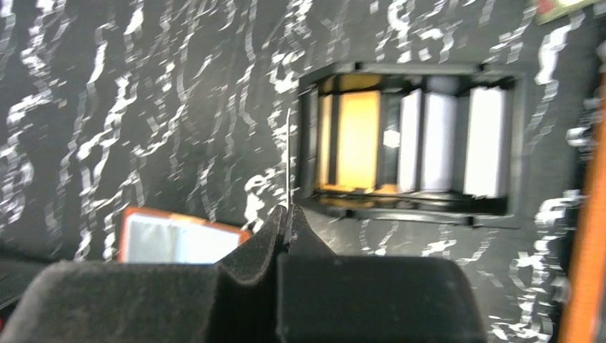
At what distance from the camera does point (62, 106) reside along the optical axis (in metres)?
0.37

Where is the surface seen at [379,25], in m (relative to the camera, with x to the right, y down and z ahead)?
(0.075, -0.149, 0.307)

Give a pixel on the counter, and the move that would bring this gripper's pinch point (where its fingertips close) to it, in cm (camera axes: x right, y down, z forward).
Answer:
[143, 108], offset (-17.6, -9.4, 20.4)

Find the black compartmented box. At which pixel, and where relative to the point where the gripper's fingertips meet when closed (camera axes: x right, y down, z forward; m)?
(411, 68), offset (0.089, -0.097, 0.081)

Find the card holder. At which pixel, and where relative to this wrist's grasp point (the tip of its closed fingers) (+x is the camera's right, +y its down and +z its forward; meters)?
[179, 240], offset (-0.130, 0.055, 0.192)

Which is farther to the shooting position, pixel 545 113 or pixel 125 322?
pixel 545 113

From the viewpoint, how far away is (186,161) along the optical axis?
34.7cm

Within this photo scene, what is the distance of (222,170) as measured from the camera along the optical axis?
340 mm

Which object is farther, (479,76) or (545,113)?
(545,113)

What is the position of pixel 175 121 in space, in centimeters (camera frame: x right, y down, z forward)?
(-14.4, -6.0, 34.7)

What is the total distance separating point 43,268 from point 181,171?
0.733 ft

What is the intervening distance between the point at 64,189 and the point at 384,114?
386 millimetres

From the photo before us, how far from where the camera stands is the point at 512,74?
0.717 feet

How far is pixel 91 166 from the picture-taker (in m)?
0.37

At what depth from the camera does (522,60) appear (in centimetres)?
28.6

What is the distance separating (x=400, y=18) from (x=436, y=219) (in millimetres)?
201

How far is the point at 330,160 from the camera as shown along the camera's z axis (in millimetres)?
300

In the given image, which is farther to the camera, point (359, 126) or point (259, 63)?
point (259, 63)

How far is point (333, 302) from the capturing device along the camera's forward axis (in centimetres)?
3.1

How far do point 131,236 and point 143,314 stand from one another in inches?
14.60
